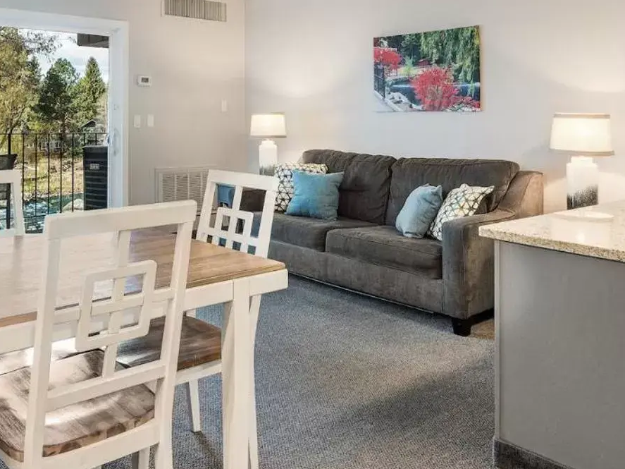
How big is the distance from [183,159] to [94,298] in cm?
460

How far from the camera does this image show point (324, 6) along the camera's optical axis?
18.5ft

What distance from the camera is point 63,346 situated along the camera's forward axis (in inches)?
78.6

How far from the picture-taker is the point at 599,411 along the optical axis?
2.16 metres

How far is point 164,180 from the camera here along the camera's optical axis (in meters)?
5.92

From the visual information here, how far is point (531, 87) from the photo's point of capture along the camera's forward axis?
180 inches

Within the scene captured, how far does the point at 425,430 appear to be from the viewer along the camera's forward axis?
2.68 meters

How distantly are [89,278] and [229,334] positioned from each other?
22.4 inches

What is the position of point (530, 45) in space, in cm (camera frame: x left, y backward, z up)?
(-143, -453, 128)

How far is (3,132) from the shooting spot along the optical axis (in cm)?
503

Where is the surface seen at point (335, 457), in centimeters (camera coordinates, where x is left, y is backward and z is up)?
(-6, -241, -77)

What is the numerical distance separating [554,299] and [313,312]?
6.65 ft

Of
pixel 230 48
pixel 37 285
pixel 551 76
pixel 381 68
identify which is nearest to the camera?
pixel 37 285

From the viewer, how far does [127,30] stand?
17.8 feet

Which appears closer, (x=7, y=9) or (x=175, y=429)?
(x=175, y=429)

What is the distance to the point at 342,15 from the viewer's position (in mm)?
5530

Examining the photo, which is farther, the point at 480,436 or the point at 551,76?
the point at 551,76

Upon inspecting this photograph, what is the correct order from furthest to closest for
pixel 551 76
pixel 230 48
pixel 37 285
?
pixel 230 48 > pixel 551 76 > pixel 37 285

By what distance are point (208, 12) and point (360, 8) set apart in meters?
1.56

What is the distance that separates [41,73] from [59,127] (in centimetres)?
50

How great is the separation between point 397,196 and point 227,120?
2250mm

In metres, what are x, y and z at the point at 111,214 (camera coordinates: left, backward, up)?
(0.41, -1.30, 0.04)
